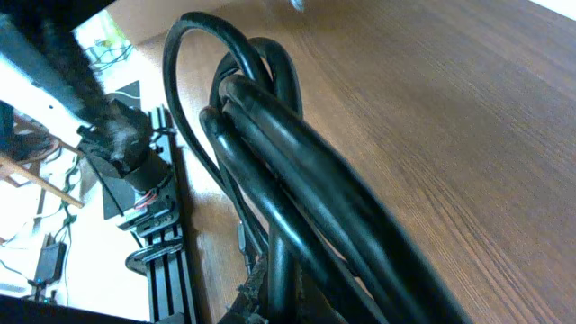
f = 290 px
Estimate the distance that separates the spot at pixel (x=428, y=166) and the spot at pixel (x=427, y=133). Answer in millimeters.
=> Roughly 60 millimeters in a straight line.
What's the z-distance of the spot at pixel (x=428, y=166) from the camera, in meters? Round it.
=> The camera is 0.41 meters from the spot at pixel (x=428, y=166).
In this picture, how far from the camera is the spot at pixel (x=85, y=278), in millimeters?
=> Looks like 1420 millimeters.
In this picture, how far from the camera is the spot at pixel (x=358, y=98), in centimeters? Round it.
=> 52 centimeters from the camera.
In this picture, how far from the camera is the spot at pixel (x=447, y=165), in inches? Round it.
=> The depth is 16 inches.
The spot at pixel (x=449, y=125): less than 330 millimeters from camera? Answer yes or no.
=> No
